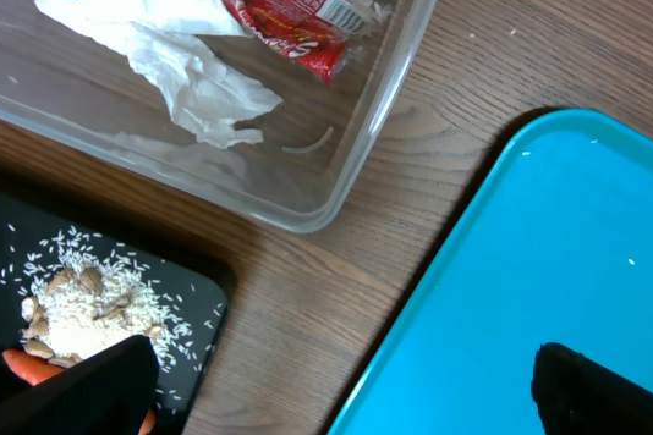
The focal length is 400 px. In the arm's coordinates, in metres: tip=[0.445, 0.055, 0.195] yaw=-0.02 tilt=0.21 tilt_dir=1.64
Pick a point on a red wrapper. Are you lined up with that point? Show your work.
Red wrapper: at (305, 26)
Where the gripper would land: (351, 196)
Offset right in the image ≈ -0.027 m
Offset up in the image ≈ 0.105 m
Image right, in the arm's axes = (cos(yaw), sin(yaw)) = (cos(-0.02), sin(-0.02)) = (1.000, -0.020)
Image up, in the arm's axes = (-sin(yaw), cos(yaw)) = (0.020, 1.000)
Move = offset right * image right + offset up * image up = -0.027 * (1.000, -0.020) + 0.105 * (0.020, 1.000) = (-0.025, 0.106) m
Target = tip + move = (0.445, 0.055) + (-0.025, 0.106) = (0.420, 0.161) m
Length of the move = sqrt((-0.025)^2 + 0.106^2) = 0.109 m
Lined up (within 0.02 m)? 0.109 >= 0.02, so no
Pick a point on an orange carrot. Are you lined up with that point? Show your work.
Orange carrot: at (28, 367)
Where the gripper would land: (351, 196)
Offset right in the image ≈ -0.260 m
Offset up in the image ≈ -0.141 m
Image right, in the arm's axes = (cos(yaw), sin(yaw)) = (cos(-0.02), sin(-0.02)) = (1.000, -0.020)
Image up, in the arm's axes = (-sin(yaw), cos(yaw)) = (0.020, 1.000)
Move = offset right * image right + offset up * image up = -0.260 * (1.000, -0.020) + (-0.141) * (0.020, 1.000) = (-0.263, -0.136) m
Target = tip + move = (0.445, 0.055) + (-0.263, -0.136) = (0.182, -0.081) m
Length of the move = sqrt((-0.263)^2 + (-0.136)^2) = 0.296 m
Lined up (within 0.02 m)? 0.296 >= 0.02, so no
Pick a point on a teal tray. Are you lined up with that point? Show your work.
Teal tray: at (585, 260)
Where the gripper would land: (351, 196)
Offset right in the image ≈ 0.172 m
Offset up in the image ≈ -0.046 m
Image right, in the arm's axes = (cos(yaw), sin(yaw)) = (cos(-0.02), sin(-0.02)) = (1.000, -0.020)
Image up, in the arm's axes = (-sin(yaw), cos(yaw)) = (0.020, 1.000)
Move = offset right * image right + offset up * image up = 0.172 * (1.000, -0.020) + (-0.046) * (0.020, 1.000) = (0.171, -0.049) m
Target = tip + move = (0.445, 0.055) + (0.171, -0.049) = (0.616, 0.006) m
Length of the move = sqrt(0.171^2 + (-0.049)^2) = 0.178 m
Lined up (within 0.02 m)? 0.178 >= 0.02, so no
